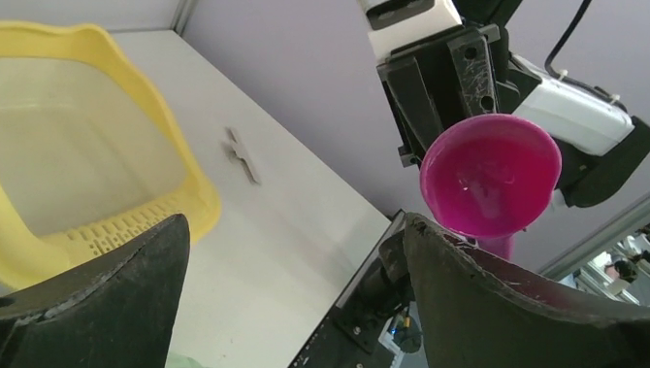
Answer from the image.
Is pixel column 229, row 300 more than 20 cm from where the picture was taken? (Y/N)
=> Y
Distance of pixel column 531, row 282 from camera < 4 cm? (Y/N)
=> N
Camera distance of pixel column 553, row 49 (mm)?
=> 712 mm
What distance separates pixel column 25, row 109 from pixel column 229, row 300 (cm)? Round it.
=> 41 cm
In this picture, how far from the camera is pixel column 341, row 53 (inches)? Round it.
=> 36 in
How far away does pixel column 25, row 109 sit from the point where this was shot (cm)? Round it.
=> 58 cm
